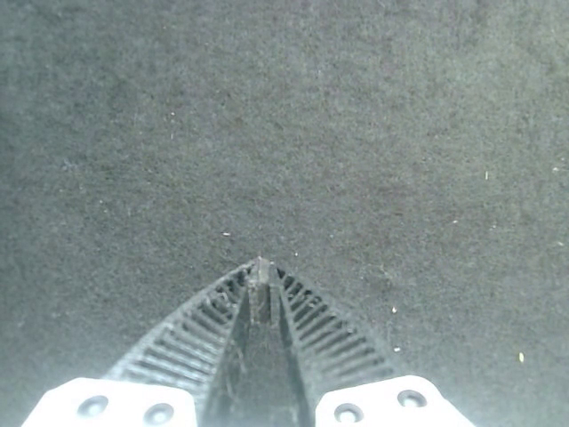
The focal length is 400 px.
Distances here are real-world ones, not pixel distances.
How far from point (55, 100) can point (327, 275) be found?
0.430ft

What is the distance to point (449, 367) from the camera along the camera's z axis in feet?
0.457

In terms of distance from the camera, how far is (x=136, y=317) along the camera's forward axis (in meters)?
0.152

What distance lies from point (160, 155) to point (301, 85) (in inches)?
2.42

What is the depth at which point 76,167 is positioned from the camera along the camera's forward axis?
6.39 inches

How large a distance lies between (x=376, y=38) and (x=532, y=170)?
0.245 feet

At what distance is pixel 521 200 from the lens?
0.144 meters

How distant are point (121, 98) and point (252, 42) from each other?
5.8cm

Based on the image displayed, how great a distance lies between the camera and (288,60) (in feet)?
0.516

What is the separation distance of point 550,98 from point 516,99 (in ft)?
0.039

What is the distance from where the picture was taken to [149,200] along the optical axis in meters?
0.157

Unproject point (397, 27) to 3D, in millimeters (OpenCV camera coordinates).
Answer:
(45, -69, 155)

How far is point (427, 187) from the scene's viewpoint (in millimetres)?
148

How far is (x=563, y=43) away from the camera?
14.9cm

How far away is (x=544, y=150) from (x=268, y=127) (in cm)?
10.0

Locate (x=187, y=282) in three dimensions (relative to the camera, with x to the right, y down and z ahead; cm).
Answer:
(-3.5, 2.8, 15.2)

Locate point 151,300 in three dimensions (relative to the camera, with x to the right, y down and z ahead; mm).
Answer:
(-48, 35, 152)

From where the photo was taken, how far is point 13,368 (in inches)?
6.06
